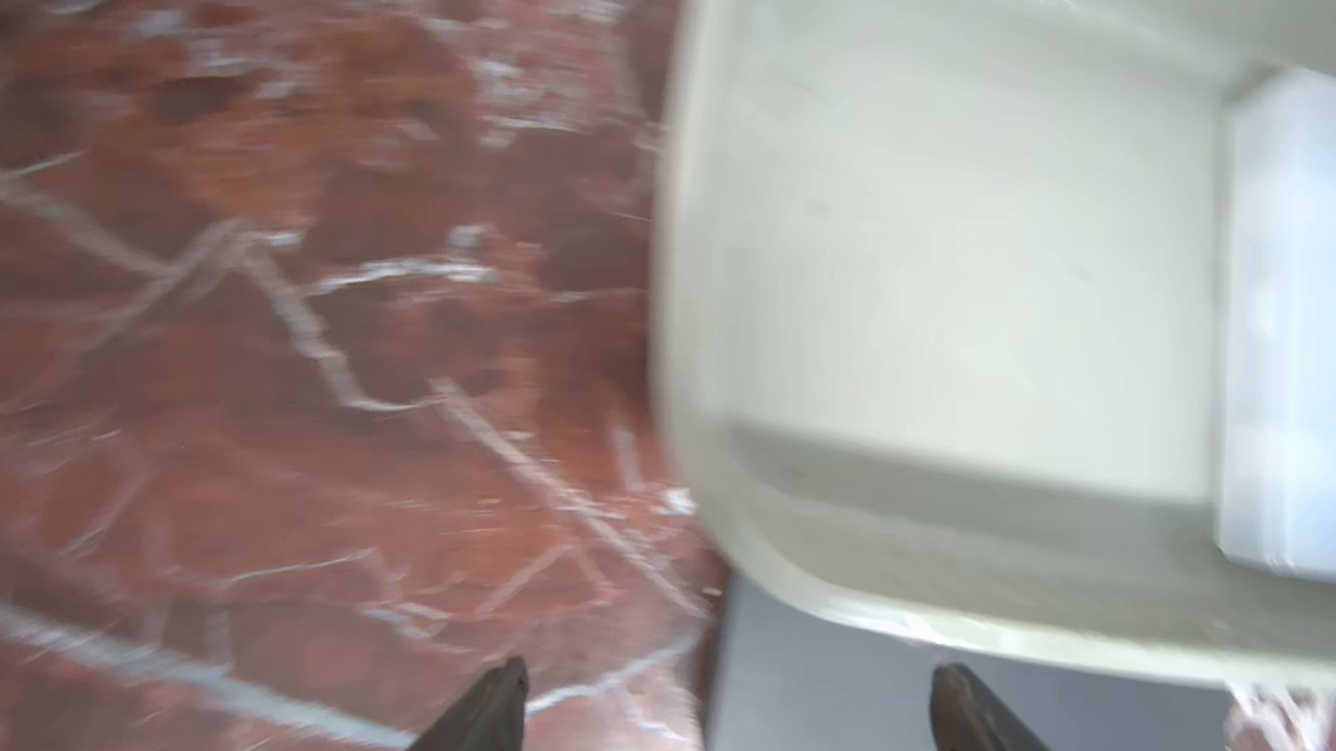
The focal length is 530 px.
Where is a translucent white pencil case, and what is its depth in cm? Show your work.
Pixel: (1319, 328)
Endpoints: (1319, 578), (1320, 73)
Apparent size = sqrt((1320 - 1319)**2 + (578 - 73)**2) = 505 px
Physical size ~ 19.6 cm
Distance from the camera = focal length * physical size / apparent size = 530 * 19.6 / 505 = 20.6 cm
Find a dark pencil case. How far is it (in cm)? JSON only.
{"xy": [915, 733], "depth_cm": 17.6}
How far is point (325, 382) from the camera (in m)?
0.17
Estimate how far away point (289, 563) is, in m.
0.17
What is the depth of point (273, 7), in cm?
18.1
